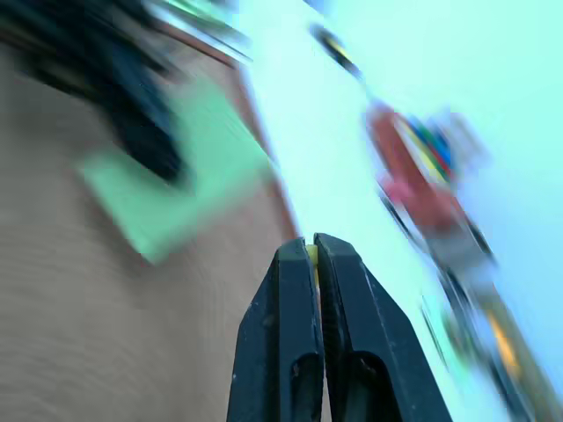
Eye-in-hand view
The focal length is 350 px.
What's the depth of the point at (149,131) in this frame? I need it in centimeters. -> about 15.3 cm
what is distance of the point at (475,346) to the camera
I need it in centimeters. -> about 47.9 cm
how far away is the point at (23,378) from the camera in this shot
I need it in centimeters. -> about 13.1 cm
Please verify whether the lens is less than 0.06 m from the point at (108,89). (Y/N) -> N
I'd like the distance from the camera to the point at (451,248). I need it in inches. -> about 21.1 in
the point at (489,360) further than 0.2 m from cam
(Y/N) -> Y
